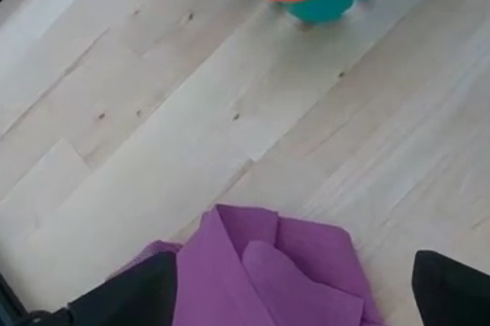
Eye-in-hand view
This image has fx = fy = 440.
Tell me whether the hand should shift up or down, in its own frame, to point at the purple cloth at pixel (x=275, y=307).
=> down
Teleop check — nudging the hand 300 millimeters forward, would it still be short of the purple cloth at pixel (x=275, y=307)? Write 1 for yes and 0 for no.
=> 0
